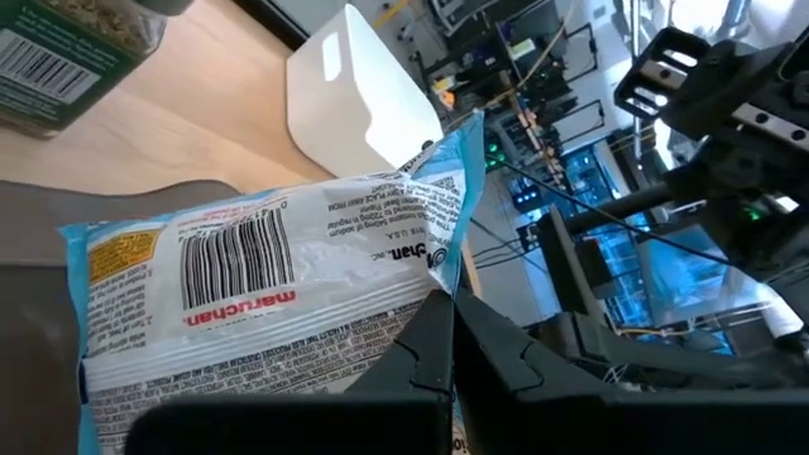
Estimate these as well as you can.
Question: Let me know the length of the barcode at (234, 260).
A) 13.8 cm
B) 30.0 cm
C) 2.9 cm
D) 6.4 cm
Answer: C

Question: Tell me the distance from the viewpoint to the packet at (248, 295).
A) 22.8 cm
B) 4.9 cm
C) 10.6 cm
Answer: C

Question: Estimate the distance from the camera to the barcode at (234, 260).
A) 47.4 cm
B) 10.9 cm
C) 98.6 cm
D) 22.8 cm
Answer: B

